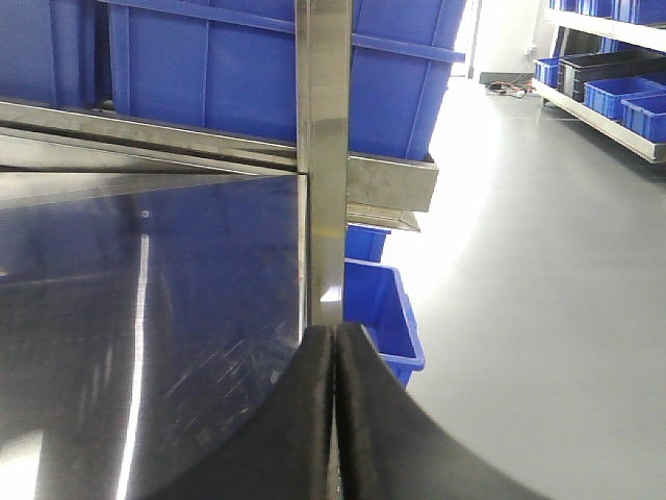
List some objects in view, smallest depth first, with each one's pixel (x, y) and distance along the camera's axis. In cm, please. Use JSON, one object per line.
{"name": "metal shelf", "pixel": [34, 136], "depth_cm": 66.1}
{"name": "blue plastic bin", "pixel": [47, 47], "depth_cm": 68.0}
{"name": "blue plastic bin", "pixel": [229, 66], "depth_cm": 69.3}
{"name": "blue plastic bin", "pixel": [375, 296], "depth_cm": 126.6}
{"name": "blue plastic bin", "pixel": [605, 97], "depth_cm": 314.4}

